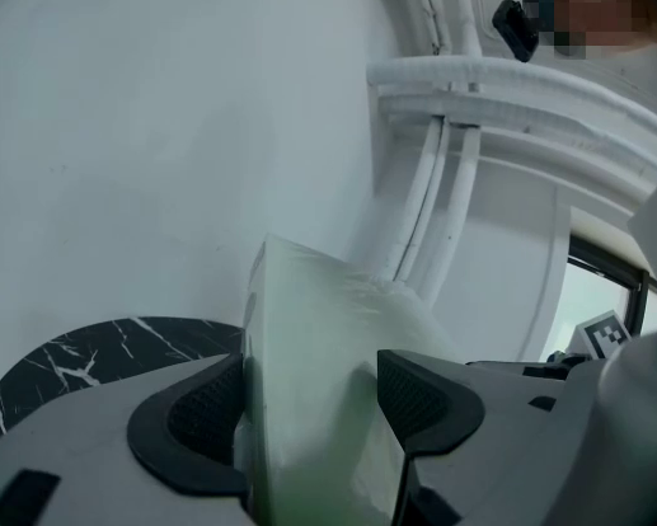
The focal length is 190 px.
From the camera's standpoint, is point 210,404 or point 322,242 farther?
point 322,242

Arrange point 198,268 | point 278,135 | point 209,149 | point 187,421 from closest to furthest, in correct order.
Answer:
point 187,421, point 209,149, point 198,268, point 278,135

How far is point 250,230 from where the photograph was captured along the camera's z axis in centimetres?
55.3

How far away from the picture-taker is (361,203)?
1068mm

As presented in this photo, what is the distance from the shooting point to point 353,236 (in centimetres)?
111.1

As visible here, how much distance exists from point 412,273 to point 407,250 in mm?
100

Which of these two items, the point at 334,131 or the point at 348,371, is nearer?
the point at 348,371

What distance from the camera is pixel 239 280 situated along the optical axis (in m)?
0.573

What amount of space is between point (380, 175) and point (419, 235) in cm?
56.9

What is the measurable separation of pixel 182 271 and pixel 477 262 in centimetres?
119.8

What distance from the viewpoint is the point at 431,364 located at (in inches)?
2.71

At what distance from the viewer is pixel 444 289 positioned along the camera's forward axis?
89.2 centimetres

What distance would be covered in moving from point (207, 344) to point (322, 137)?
0.791 meters

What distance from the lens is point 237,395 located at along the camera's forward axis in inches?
2.79

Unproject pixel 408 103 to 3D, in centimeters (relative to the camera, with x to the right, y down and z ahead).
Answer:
(44.5, -83.5, 81.7)

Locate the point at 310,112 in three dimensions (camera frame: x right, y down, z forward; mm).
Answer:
(-51, -535, 575)

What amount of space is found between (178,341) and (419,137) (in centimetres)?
155.0

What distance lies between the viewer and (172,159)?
12.40 inches

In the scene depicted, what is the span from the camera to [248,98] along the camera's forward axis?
1.298 feet

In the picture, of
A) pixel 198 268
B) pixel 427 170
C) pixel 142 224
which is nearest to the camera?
pixel 142 224

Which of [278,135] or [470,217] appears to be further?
[470,217]

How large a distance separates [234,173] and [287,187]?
200 millimetres

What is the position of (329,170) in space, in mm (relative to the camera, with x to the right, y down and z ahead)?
(11, -386, 759)
